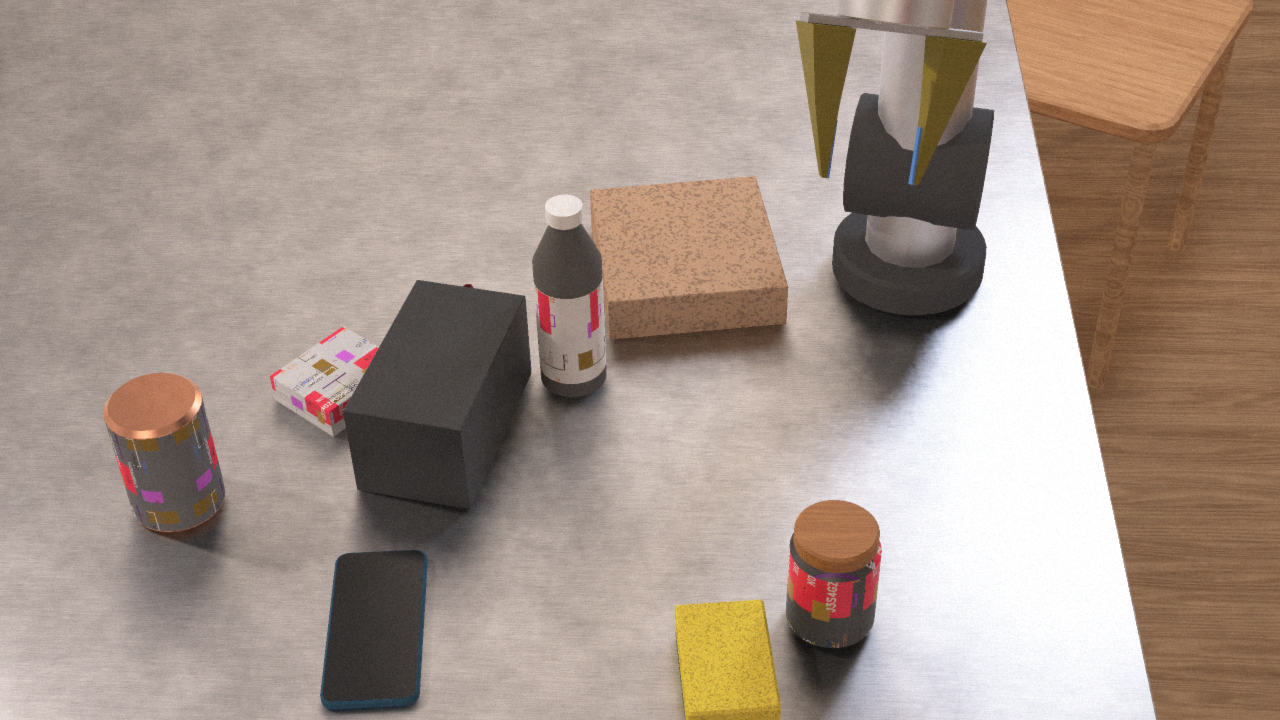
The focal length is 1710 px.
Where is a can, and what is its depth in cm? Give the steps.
Location: (165, 451)
Edge pixels: (145, 375), (184, 529)
Size in the image = √((184 − 145)² + (529 − 375)²) = 159 px
Actual size ≈ 12.6 cm
Distance = focal length × actual size / size in the image = 1710 × 12.6 / 159 = 135.5 cm
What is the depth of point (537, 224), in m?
1.652
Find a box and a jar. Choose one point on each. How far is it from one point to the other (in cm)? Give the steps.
Box: at (439, 394), depth ≈ 133.8 cm
Jar: at (833, 574), depth ≈ 119.9 cm
Gap in the image plane ≈ 31.8 cm
Depth gap = 133.8 − 119.9 = 13.9 cm
Total distance = √(gap in the image plane² + depth gap²) = √(31.8² + 13.9²) = 34.7 cm
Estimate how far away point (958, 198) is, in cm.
145.7
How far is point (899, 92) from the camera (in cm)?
143.2
